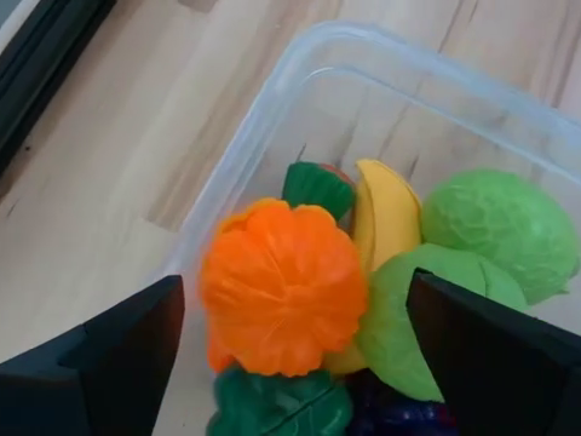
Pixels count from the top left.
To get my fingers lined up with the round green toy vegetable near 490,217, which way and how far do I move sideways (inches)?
It comes to 2.7 in to the right.
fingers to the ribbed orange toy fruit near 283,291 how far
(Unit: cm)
0.3 cm away.
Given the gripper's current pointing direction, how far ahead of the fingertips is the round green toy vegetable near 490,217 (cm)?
Still 2.9 cm.
